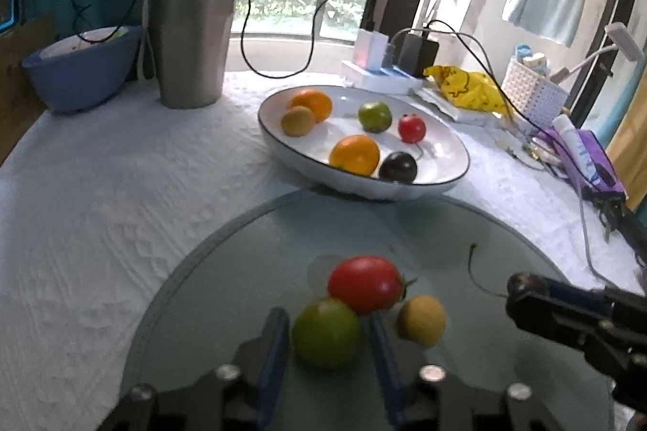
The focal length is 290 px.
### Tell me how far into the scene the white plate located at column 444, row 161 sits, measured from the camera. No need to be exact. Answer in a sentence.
I'd say 24 cm.

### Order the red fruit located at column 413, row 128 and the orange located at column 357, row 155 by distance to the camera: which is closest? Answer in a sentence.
It looks like the orange is nearer.

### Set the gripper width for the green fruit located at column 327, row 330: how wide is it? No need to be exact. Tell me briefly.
Best guess: 3 cm.

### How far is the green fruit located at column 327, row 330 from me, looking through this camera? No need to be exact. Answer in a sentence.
It's 11 cm away.

